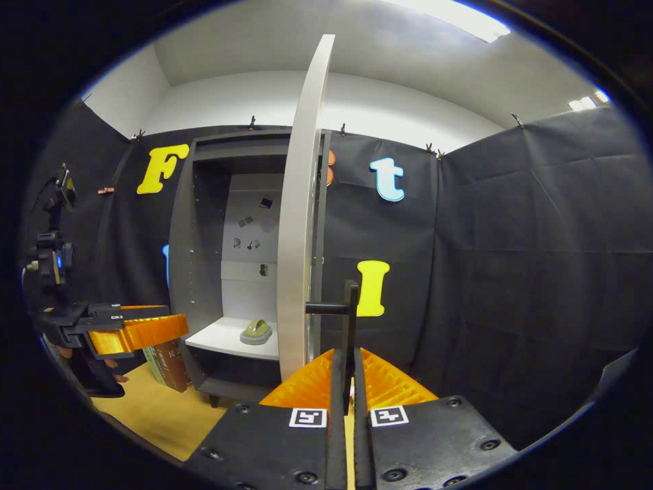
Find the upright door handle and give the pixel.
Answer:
(351, 320)

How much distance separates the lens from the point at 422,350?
0.941m

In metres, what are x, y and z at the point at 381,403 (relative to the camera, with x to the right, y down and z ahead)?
(0.020, 0.070, 0.061)

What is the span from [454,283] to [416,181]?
0.590 meters

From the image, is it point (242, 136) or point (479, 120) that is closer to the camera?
point (242, 136)

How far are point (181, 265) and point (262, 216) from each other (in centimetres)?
32.6

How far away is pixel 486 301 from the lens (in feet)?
2.211

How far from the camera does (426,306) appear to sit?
3.170ft

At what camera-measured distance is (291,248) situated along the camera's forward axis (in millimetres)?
120

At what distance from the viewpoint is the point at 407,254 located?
0.954 metres

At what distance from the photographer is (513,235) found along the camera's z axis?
1.960ft

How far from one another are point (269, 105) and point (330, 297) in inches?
47.28

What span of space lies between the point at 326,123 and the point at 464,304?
1195 millimetres

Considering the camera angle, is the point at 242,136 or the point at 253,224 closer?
the point at 242,136

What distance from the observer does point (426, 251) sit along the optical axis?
0.967 metres

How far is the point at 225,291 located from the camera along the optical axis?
0.665 m

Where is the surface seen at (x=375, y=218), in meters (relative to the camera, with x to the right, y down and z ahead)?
(0.217, -0.136, 0.938)

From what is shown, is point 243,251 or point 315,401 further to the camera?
point 243,251
